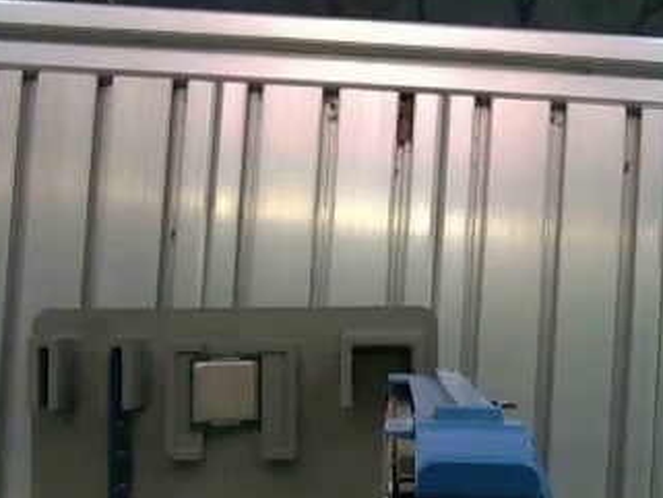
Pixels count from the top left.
Would the small square processor chip at (226, 391) be on the right or left hand side of a person facing the camera head-on?
Options: right | left
right
From which side should air be blown at the small square processor chip at (226, 391) to move it toward the photo's middle, right or left?
Options: right | left
left
